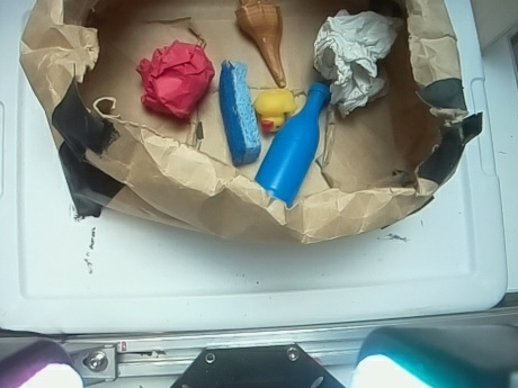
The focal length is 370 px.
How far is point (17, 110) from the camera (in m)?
0.30
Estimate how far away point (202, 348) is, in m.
0.28
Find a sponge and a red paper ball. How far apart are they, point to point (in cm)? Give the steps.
Sponge: pixel (241, 111), depth ≈ 26.9 cm
Red paper ball: pixel (177, 78), depth ≈ 25.3 cm
Gap in the image plane ≈ 4.9 cm
Depth gap = 26.9 - 25.3 = 1.6 cm
Total distance = √(gap in the image plane² + depth gap²) = √(4.9² + 1.6²) = 5.2 cm
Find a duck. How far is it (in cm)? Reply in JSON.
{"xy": [273, 105], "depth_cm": 27.5}
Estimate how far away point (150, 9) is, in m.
0.29
